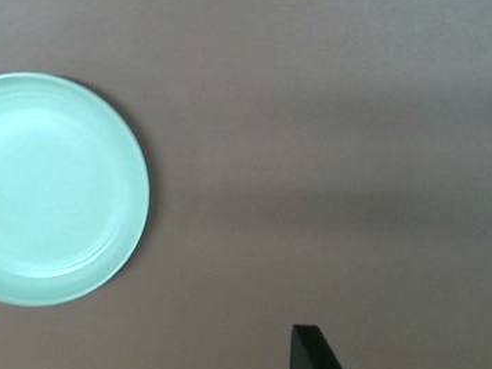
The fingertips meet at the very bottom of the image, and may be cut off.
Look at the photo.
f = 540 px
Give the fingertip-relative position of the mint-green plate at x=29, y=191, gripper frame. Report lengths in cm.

11.0 to the left, 0.2 up, 30.1 forward

